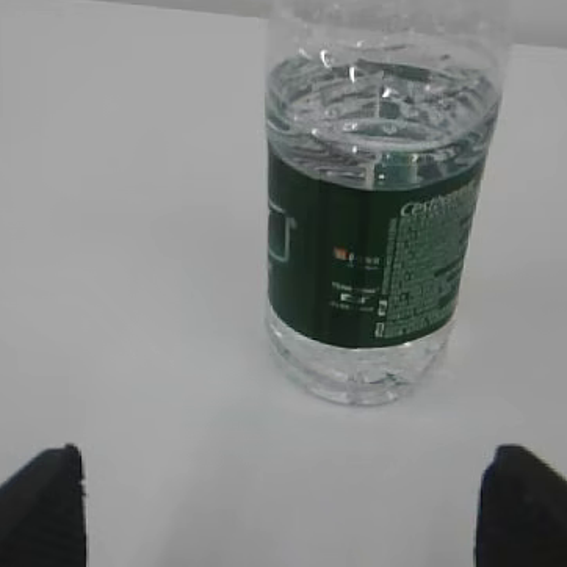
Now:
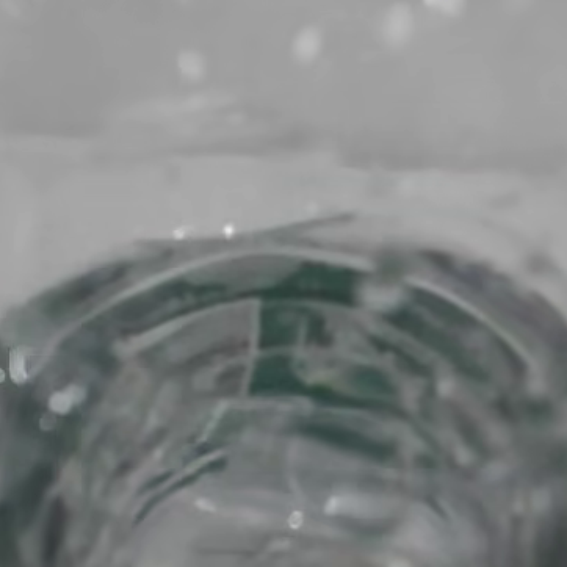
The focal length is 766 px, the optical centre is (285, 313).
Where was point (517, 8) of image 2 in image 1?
out of view
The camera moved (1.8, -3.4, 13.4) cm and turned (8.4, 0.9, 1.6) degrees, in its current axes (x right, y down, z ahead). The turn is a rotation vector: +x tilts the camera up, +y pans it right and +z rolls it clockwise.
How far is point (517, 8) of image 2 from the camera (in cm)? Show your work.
Match in image 1: out of view, so can't triangulate
Depth ≈ 31.5 cm
